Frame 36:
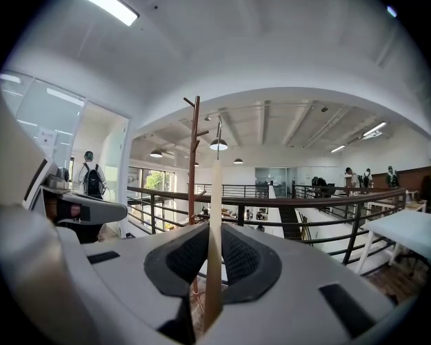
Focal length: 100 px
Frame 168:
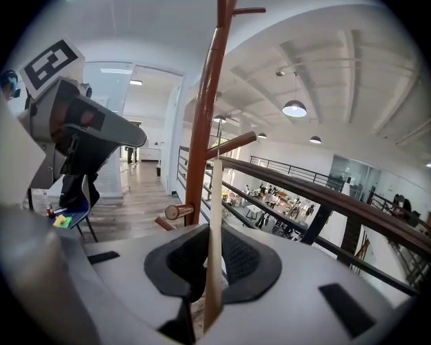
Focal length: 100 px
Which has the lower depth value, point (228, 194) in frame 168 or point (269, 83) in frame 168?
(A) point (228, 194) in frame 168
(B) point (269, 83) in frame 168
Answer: B
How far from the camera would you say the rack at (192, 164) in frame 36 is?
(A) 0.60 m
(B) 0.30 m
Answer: A
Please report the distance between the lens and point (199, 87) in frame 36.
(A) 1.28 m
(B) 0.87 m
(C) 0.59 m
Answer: A
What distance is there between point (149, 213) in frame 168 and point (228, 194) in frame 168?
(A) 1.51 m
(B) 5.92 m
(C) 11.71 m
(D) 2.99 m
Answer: B
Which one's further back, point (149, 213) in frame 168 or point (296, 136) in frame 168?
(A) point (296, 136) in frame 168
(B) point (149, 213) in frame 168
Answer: A
